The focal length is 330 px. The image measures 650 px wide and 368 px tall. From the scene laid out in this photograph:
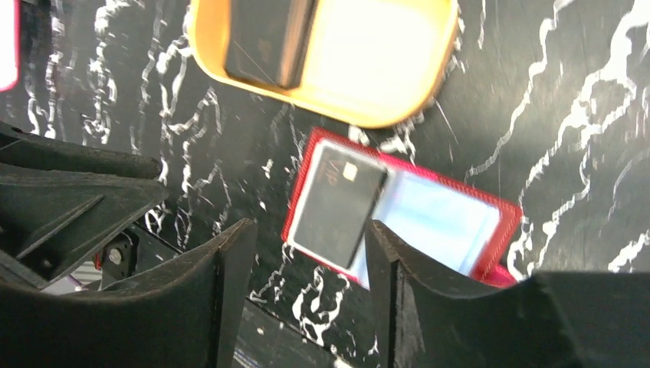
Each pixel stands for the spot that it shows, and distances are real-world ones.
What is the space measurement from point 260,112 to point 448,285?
247mm

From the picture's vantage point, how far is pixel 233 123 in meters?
0.30

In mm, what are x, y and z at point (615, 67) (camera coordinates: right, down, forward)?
(160, -66, 181)

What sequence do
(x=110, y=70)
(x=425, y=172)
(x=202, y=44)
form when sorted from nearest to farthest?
1. (x=425, y=172)
2. (x=202, y=44)
3. (x=110, y=70)

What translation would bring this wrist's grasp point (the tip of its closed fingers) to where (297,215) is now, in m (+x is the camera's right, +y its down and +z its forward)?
(-0.015, 0.006, 0.124)

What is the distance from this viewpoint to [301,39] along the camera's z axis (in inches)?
9.56

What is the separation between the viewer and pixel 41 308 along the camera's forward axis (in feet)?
0.14

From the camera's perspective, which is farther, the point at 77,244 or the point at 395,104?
the point at 395,104

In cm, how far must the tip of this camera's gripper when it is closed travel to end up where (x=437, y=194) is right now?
11.2

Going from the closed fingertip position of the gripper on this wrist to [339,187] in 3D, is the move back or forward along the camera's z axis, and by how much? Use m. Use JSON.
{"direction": "forward", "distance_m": 0.105}

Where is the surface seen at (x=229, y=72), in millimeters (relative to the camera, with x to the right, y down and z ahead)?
(-75, -90, 259)

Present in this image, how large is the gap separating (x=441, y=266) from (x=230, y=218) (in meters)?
0.26

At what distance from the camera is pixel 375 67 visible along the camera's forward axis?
23.5 cm

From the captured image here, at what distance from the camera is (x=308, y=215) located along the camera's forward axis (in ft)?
0.88

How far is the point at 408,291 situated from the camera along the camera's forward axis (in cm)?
8.6

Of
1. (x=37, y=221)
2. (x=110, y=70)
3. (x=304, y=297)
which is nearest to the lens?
(x=37, y=221)

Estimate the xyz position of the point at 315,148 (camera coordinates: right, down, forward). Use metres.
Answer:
(-0.008, -0.031, 0.266)

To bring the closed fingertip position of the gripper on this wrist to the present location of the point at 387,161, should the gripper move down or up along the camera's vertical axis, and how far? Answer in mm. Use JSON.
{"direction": "up", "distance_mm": 36}

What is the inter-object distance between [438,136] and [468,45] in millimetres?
60

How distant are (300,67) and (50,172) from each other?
0.561ft

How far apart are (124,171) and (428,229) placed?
0.698 feet

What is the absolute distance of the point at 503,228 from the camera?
0.700 feet

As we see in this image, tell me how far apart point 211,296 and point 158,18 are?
0.33 meters

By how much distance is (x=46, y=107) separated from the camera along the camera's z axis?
43.6cm

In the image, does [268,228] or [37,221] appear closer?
[37,221]

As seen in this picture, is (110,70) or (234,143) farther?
(110,70)

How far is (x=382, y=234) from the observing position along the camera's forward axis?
0.400 feet
